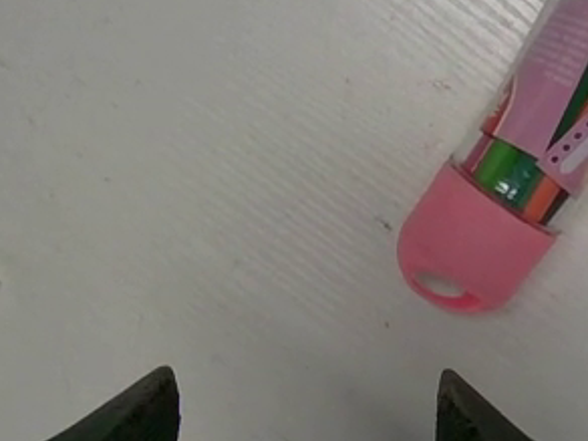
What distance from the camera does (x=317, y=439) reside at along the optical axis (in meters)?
0.30

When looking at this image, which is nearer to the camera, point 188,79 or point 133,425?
point 133,425

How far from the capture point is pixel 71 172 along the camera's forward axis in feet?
1.03

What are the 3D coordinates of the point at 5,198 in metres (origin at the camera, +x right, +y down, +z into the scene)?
(-0.115, -0.008, 0.323)

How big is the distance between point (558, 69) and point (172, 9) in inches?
5.62

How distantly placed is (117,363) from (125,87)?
10.8 cm

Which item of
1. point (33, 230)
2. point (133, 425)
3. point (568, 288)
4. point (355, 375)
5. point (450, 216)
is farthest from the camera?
point (33, 230)

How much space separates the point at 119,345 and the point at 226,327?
1.84 inches

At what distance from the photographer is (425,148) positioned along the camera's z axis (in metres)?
0.27

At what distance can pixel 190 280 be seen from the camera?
304 mm

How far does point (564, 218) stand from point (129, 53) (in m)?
0.17

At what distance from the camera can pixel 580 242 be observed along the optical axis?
10.33 inches

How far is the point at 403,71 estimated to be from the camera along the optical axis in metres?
0.27

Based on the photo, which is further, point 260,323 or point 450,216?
point 260,323

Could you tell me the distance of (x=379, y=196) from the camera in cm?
28.1

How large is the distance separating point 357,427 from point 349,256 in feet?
0.21

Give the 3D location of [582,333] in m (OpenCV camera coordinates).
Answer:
(0.100, 0.039, 0.265)

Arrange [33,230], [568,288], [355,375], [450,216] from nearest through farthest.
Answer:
[450,216], [568,288], [355,375], [33,230]

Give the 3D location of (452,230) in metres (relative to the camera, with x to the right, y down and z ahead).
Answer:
(0.047, 0.003, 0.235)

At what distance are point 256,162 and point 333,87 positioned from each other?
0.127 feet

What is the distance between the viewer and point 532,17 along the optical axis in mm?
260

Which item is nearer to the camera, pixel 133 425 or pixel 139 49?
pixel 133 425

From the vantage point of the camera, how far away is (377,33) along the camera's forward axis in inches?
10.84
